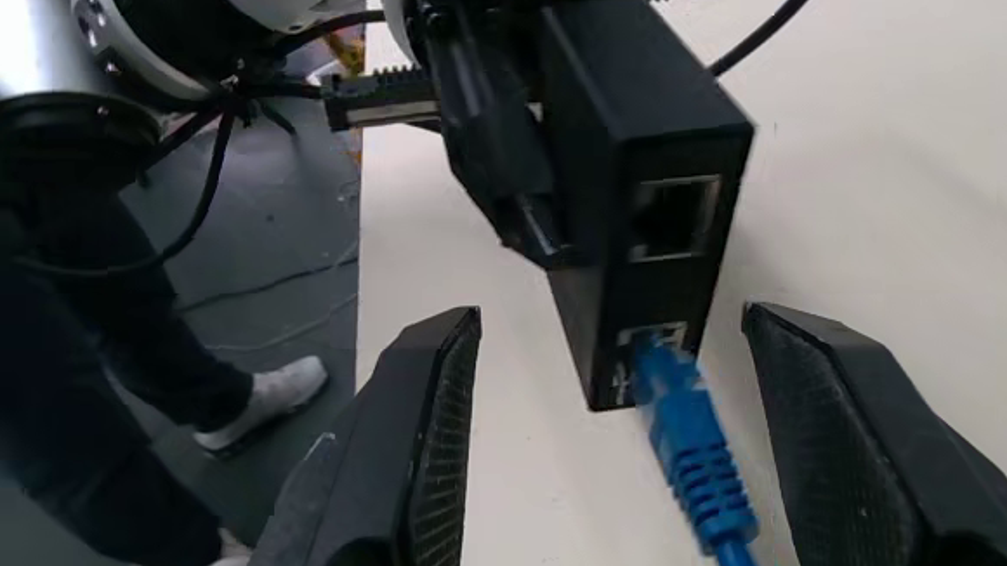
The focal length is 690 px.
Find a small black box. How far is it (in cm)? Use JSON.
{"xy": [650, 143], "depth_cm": 9.6}
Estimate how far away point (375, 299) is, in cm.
30.4
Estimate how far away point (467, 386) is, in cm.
10.2
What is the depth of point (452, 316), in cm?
10.5
